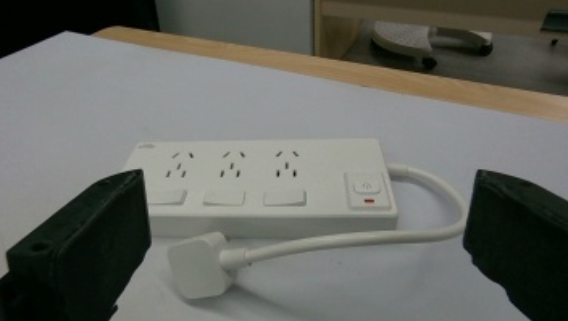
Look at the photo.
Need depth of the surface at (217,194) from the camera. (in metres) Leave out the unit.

0.255

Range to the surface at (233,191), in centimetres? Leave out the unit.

25.8

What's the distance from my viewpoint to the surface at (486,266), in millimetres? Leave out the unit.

87

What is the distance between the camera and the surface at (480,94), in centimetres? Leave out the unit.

42.2

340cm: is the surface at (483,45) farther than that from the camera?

no

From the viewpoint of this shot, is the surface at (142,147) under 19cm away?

no

